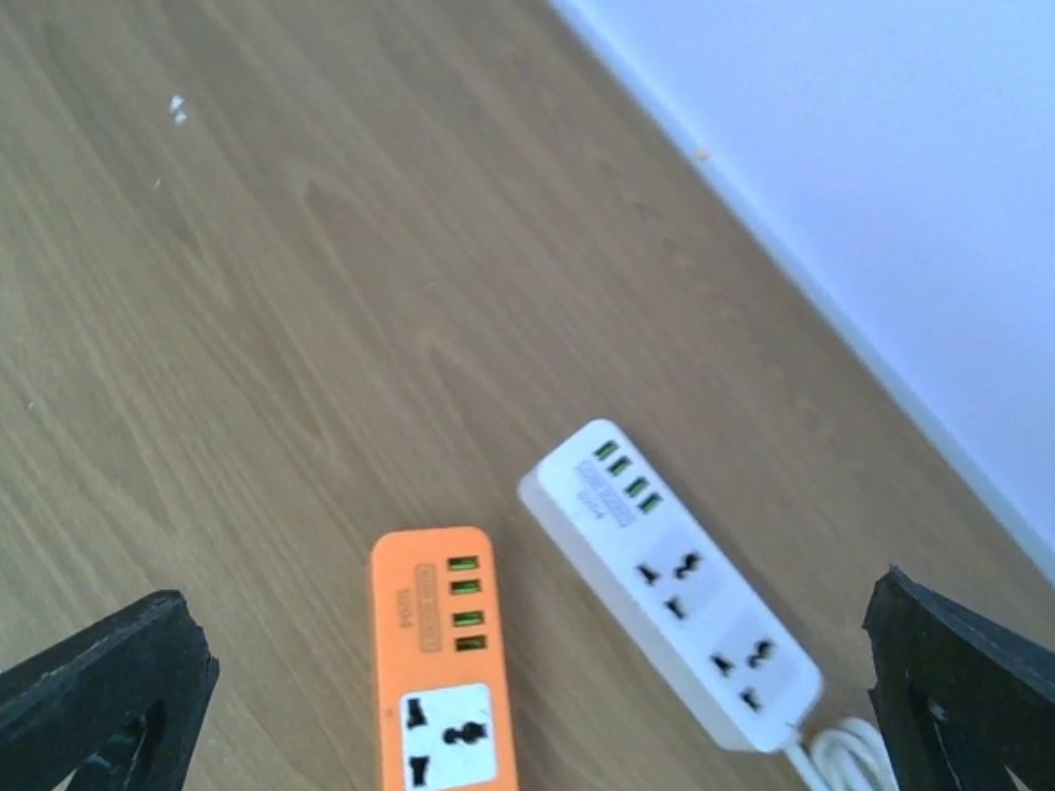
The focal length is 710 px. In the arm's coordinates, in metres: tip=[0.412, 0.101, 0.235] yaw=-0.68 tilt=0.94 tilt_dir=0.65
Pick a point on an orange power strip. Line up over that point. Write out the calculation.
Orange power strip: at (439, 698)
Going straight down, the gripper lands at: (381, 686)
Offset right in the picture ≈ 0.022 m
Offset up in the picture ≈ -0.003 m
Picture right, in the arm's axes = (cos(yaw), sin(yaw)) = (cos(-0.68), sin(-0.68)) = (0.778, -0.629)
Picture up, in the arm's axes = (-sin(yaw), cos(yaw)) = (0.629, 0.778)
Move = offset right · picture right + offset up · picture up = 0.022 · (0.778, -0.629) + (-0.003) · (0.629, 0.778) = (0.015, -0.016) m
Target = tip + move = (0.412, 0.101) + (0.015, -0.016) = (0.427, 0.085) m
Length of the move = √(0.015² + (-0.016)²) = 0.022 m
Lined up before moving (within 0.02 m)? 0.022 ≥ 0.02, so no
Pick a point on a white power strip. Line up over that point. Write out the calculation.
White power strip: at (673, 581)
Going straight down, the gripper lands at: (381, 686)
Offset right in the picture ≈ 0.124 m
Offset up in the picture ≈ 0.044 m
Picture right, in the arm's axes = (cos(yaw), sin(yaw)) = (cos(-0.68), sin(-0.68)) = (0.778, -0.629)
Picture up, in the arm's axes = (-sin(yaw), cos(yaw)) = (0.629, 0.778)
Move = offset right · picture right + offset up · picture up = 0.124 · (0.778, -0.629) + 0.044 · (0.629, 0.778) = (0.124, -0.044) m
Target = tip + move = (0.412, 0.101) + (0.124, -0.044) = (0.536, 0.057) m
Length of the move = √(0.124² + (-0.044)²) = 0.132 m
Lined up before moving (within 0.02 m)? 0.132 ≥ 0.02, so no
